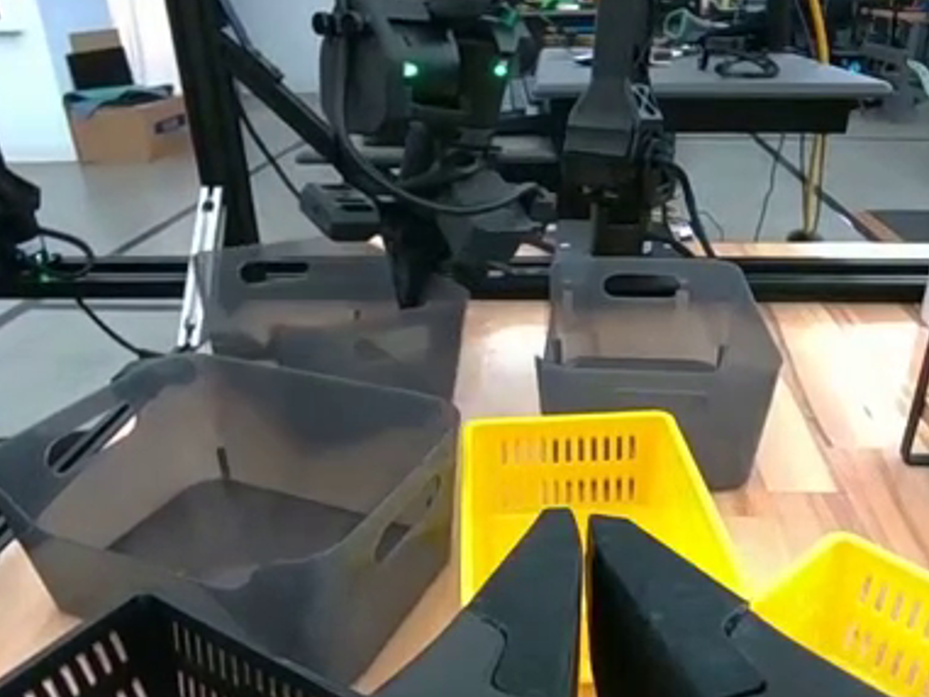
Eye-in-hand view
Prompt: Camera-to-yellow basket seen at (927,642) range? No need to be exact. Spell it out.
Response: thirty-two centimetres

Prompt: Alignment to the yellow basket seen at (927,642), two components please: lateral and vertical. No need to be exact. Spell it out.
Response: sixteen centimetres to the right / fifteen centimetres down

Prompt: How far should you strafe to line up with the black perforated basket seen at (147,656)? No need to be exact. Spell it out.
Response: sixteen centimetres to the left

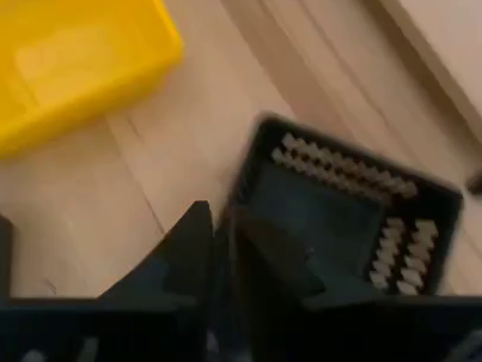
Prompt: Camera-to-yellow basket seen at (24,37) range? No need to be exact. Spell it out.
Response: twenty-eight centimetres

Prompt: Alignment to the yellow basket seen at (24,37), two components please: lateral and vertical. No need to be exact. Spell it out.
Response: thirteen centimetres to the left / three centimetres up

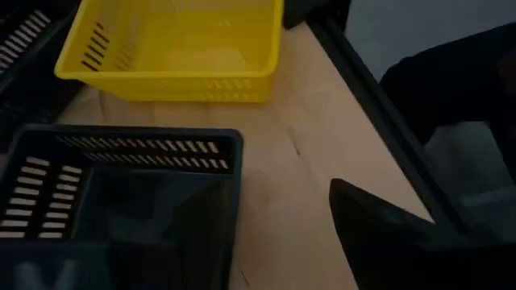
Prompt: Camera-to-black perforated basket seen at (130,189) range? No need to be exact. Spell it out.
Response: twenty centimetres

Prompt: Alignment to the yellow basket seen at (153,49), two components please: lateral and vertical. No need to be exact. Spell it out.
Response: eleven centimetres to the left / six centimetres up

